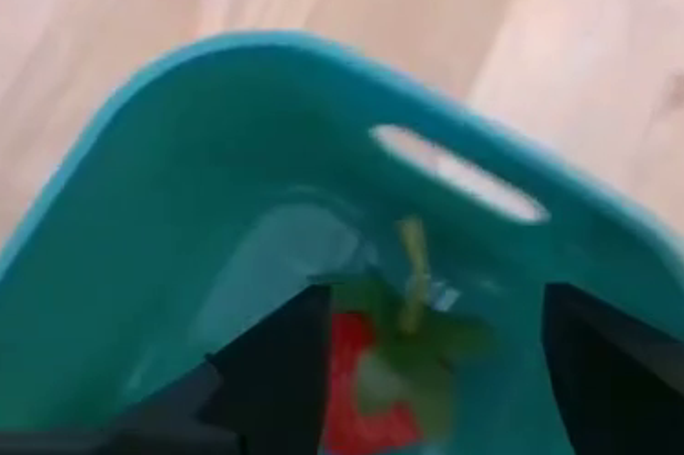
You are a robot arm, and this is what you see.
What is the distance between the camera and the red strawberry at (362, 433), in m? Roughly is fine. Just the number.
0.12
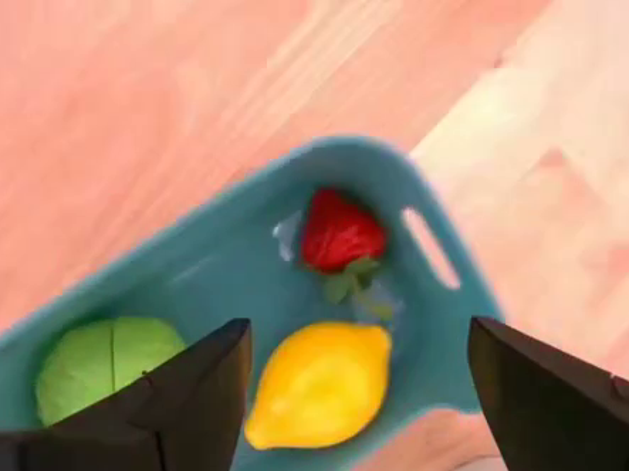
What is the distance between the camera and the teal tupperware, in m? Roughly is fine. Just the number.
0.18
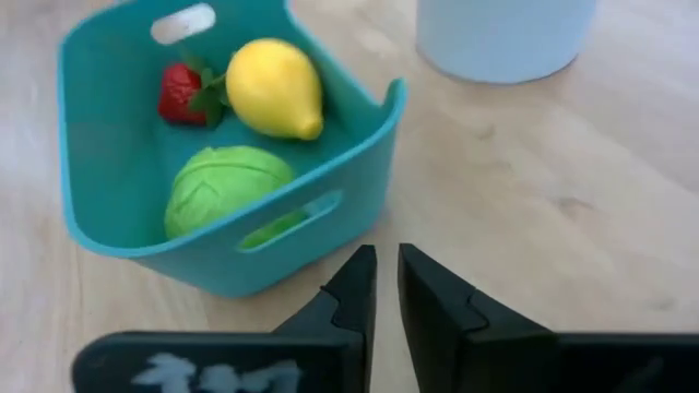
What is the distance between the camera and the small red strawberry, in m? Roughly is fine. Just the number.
0.19
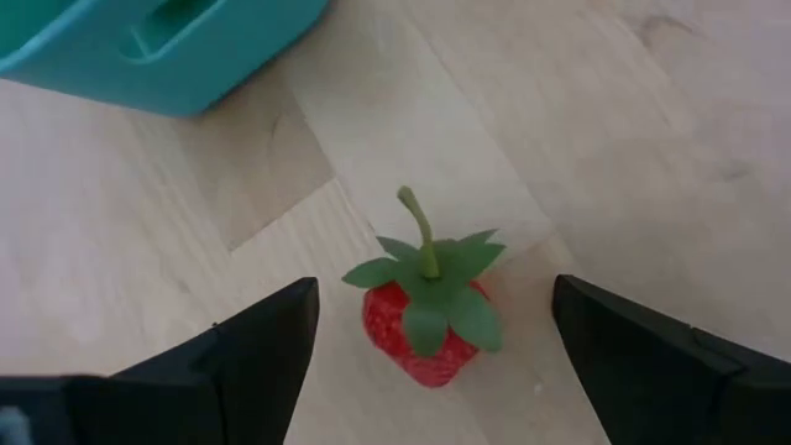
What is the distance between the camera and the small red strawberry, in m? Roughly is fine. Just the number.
0.09
